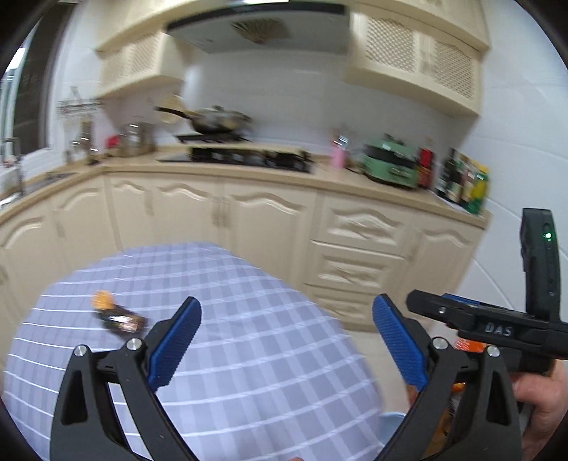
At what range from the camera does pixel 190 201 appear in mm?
909

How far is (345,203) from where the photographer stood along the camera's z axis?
799mm

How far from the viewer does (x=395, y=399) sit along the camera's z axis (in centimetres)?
72.0

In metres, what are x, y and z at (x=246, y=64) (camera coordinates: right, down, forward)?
(-0.250, -1.104, 1.052)

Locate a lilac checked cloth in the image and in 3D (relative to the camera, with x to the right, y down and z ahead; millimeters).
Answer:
(220, 340), at (-82, 131, 247)

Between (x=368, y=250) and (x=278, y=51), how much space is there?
1.269 meters

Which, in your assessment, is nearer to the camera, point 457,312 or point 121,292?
point 457,312

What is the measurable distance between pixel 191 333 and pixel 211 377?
15.5 centimetres

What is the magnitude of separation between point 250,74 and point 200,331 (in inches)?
56.02

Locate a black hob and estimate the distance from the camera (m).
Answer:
(241,157), 0.900 m

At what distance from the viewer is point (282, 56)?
3.283ft

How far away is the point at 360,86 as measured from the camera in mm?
1014

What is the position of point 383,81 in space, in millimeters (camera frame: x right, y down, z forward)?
(504, -803, 830)

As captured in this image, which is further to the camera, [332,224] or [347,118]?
[347,118]

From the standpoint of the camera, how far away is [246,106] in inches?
46.75

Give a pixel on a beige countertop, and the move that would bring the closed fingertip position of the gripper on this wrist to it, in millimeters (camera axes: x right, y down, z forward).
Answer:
(329, 179), offset (169, -255, 668)

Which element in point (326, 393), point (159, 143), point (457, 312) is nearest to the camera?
point (457, 312)

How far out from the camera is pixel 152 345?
0.067m

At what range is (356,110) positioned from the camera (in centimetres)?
108.9

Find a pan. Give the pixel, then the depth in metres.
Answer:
(209, 118), 0.936 metres

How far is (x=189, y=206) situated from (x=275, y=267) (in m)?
0.482

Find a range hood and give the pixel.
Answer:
(258, 30)
